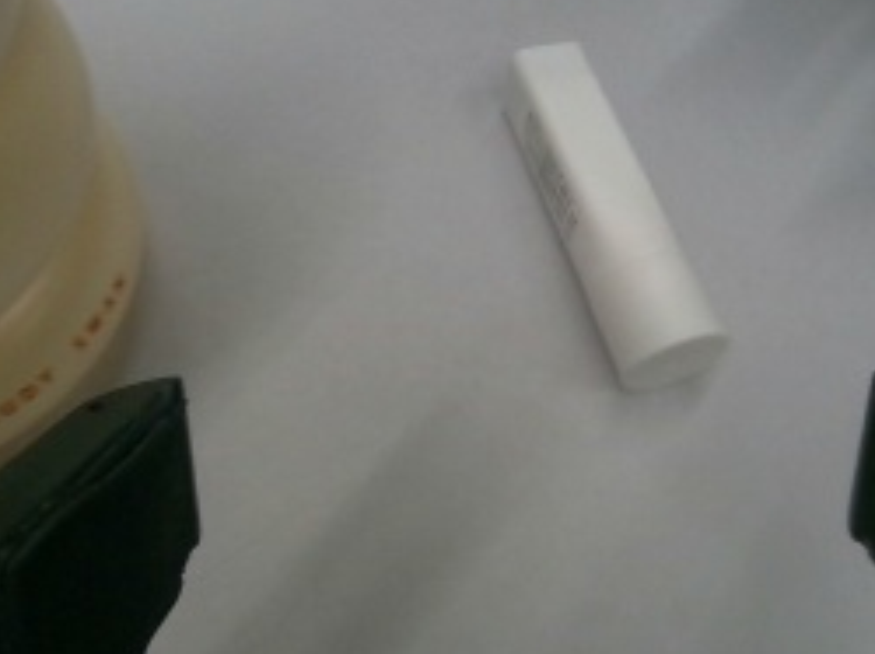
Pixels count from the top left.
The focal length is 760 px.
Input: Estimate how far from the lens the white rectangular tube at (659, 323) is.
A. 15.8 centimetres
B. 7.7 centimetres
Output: A. 15.8 centimetres
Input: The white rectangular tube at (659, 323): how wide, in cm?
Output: 2.3 centimetres
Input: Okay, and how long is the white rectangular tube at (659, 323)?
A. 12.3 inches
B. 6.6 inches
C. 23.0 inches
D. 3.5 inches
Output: D. 3.5 inches
